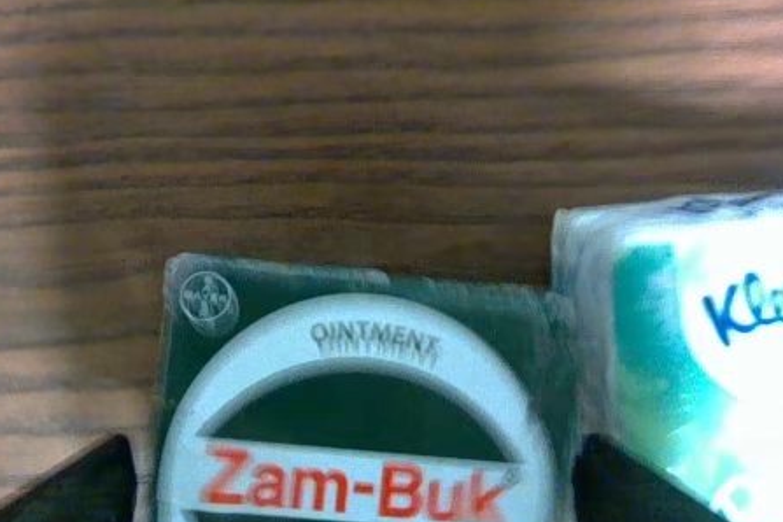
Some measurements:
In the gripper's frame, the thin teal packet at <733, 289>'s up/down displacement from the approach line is 4 cm up.
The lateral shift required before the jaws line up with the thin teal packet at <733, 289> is 5 cm to the right.
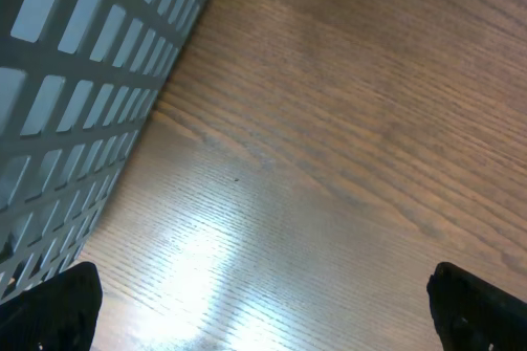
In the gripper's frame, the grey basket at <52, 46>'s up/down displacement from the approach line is 6 cm up.
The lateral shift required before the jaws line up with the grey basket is 8 cm to the left.
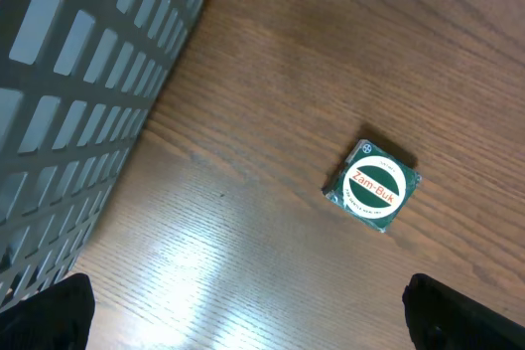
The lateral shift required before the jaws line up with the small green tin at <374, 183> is 12 cm to the right.
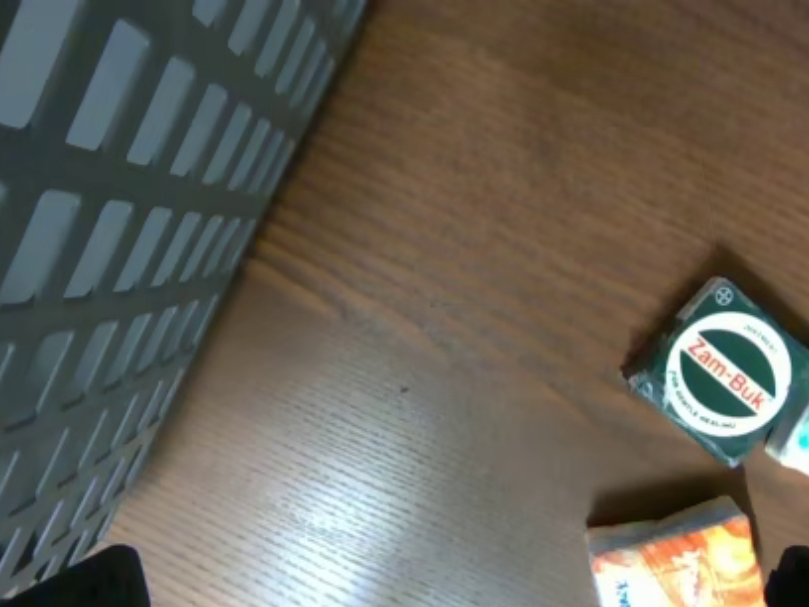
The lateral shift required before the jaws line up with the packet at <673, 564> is 10 cm to the right.
